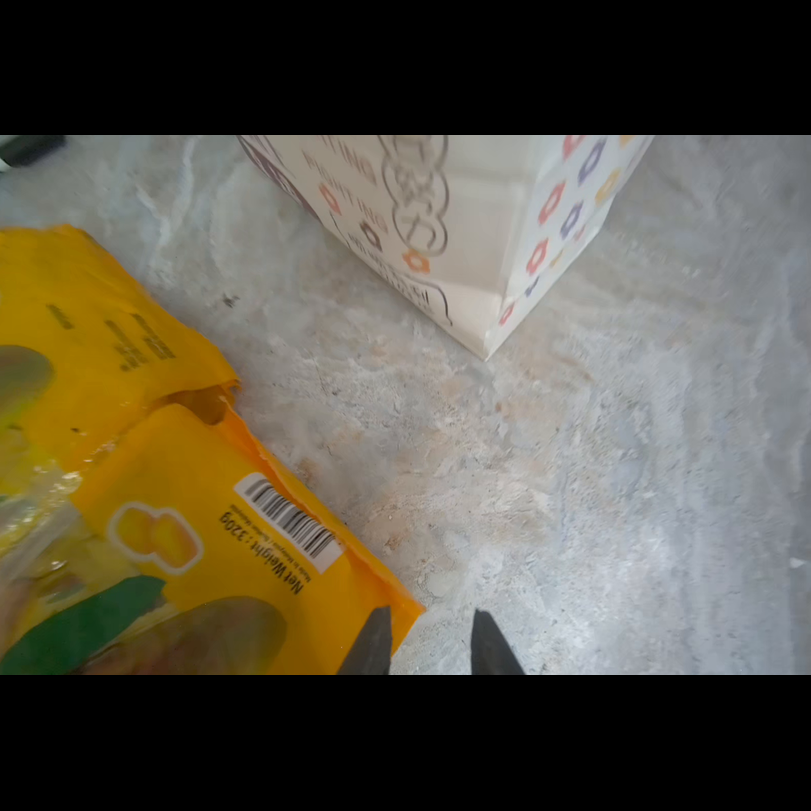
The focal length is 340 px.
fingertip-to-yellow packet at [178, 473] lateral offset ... 9.9 centimeters to the left.
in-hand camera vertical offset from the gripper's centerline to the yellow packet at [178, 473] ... 1.1 centimeters up.
